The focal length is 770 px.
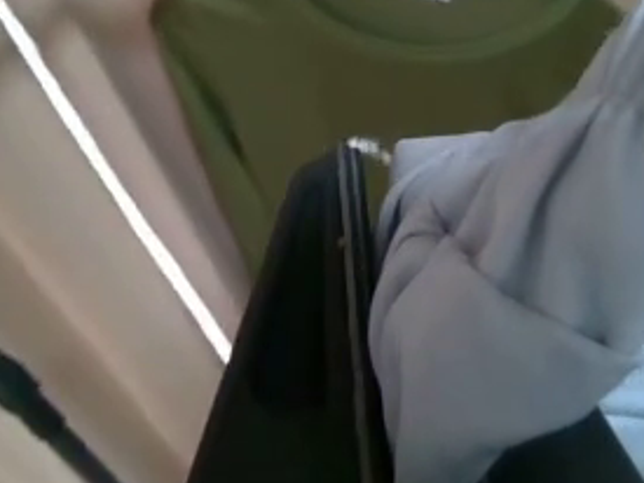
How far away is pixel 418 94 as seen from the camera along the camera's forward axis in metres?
0.602

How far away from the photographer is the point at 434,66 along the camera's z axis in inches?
22.56

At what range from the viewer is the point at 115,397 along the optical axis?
94.0cm

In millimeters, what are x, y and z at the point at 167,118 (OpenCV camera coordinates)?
(-154, -122, 748)

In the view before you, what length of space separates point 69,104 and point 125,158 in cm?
7.6

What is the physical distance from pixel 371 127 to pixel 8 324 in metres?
0.434

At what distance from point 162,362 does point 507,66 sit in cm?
57.1

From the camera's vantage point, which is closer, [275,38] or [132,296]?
[275,38]

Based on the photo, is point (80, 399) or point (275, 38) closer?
point (275, 38)

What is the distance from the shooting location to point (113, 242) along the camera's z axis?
30.94 inches

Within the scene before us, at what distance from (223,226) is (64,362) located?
0.238m

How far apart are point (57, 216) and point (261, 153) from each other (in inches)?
8.33

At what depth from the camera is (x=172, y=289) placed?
0.847 m

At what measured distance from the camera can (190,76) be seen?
2.358ft

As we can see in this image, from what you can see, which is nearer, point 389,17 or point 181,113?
point 389,17

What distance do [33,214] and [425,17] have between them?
1.412ft

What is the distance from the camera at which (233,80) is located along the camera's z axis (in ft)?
2.283

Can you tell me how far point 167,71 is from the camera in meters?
0.727

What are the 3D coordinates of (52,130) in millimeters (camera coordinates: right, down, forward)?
(-245, -102, 686)

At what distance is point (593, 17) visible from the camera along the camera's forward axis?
497 millimetres

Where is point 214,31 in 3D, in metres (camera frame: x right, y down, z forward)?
(-0.095, -0.184, 0.659)
